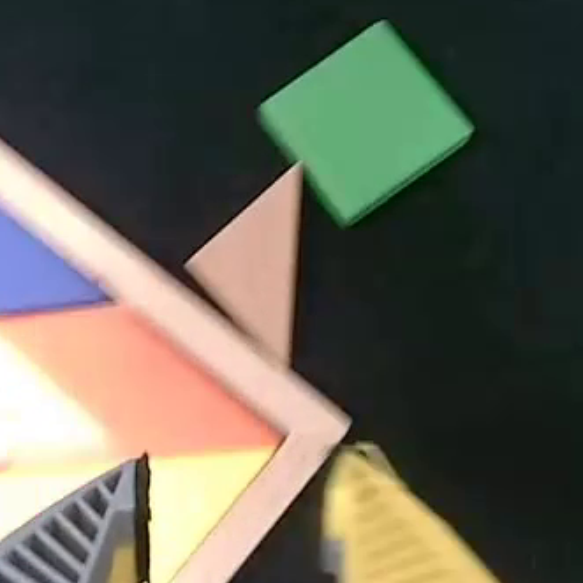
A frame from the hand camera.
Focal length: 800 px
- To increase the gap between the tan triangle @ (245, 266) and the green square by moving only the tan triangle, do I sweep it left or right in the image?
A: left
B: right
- A
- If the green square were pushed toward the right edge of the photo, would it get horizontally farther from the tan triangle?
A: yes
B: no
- A
